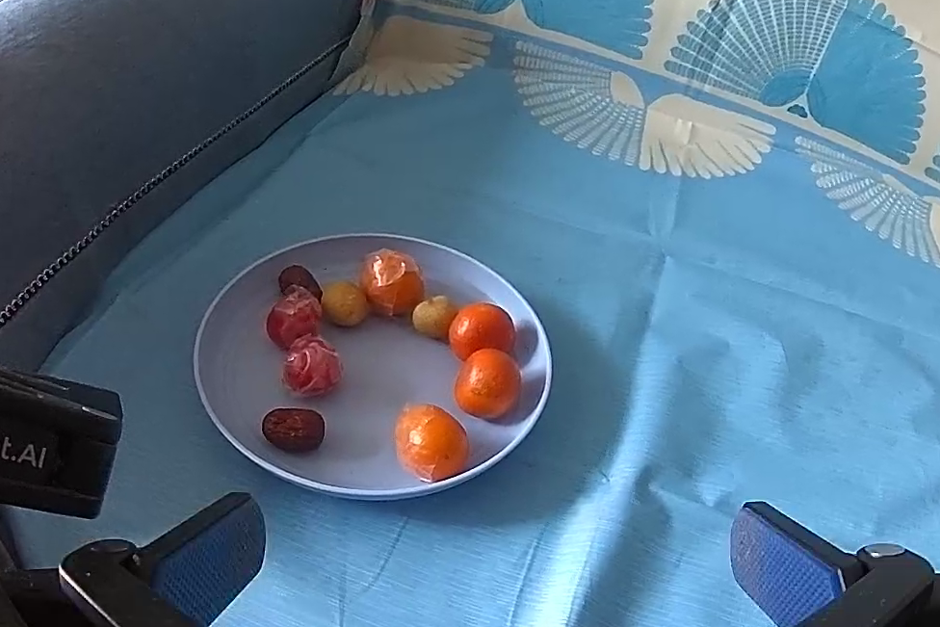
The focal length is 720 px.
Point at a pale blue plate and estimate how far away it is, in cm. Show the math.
Location: (225, 383)
Edges: (192, 372), (552, 360)
Span in pixels = sqrt((552 - 192)^2 + (372 - 360)^2) = 360 px
True span ≈ 19.5 cm
Distance from the camera = focal length * true span / span in pixels = 720 * 19.5 / 360 = 39.0 cm
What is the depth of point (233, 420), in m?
0.352
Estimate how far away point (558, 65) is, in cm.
68.5
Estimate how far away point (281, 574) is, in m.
0.310
